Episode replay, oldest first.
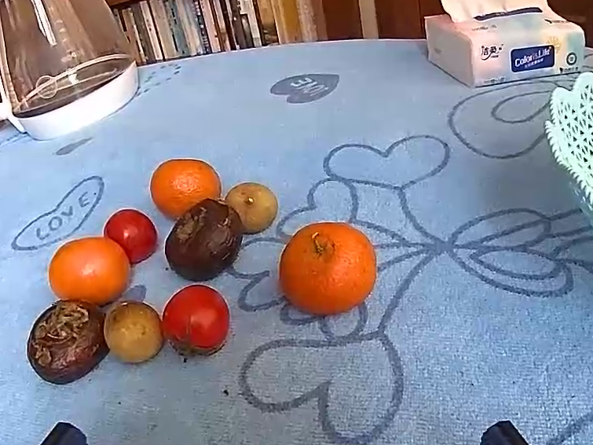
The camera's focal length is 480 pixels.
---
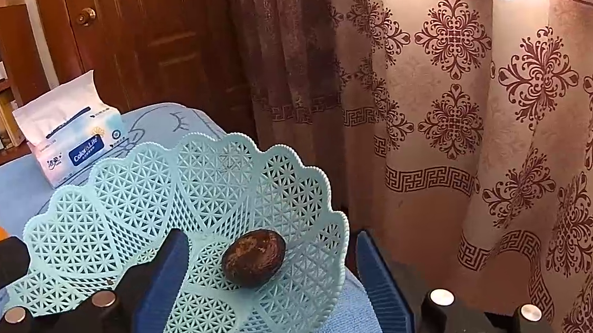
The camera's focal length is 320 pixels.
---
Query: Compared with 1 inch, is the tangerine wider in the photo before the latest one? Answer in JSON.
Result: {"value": true}
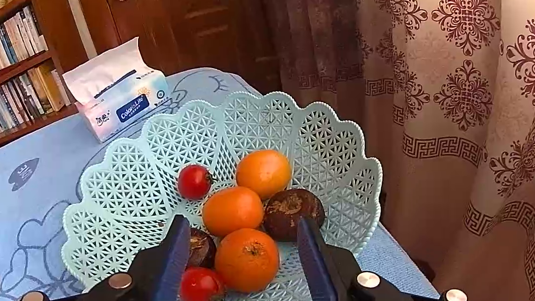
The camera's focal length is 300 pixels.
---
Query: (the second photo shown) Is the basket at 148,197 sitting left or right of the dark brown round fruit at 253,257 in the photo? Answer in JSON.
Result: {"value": "left"}
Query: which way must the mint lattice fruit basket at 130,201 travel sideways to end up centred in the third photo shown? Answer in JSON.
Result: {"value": "right"}
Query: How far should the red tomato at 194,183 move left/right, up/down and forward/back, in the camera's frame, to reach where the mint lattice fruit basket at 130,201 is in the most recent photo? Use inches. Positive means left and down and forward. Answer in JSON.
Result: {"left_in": 2.1, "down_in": 0.6, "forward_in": -0.2}
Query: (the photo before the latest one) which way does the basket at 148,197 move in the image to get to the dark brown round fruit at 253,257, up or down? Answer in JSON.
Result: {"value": "down"}
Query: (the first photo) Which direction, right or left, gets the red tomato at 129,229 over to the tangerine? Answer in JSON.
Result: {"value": "right"}
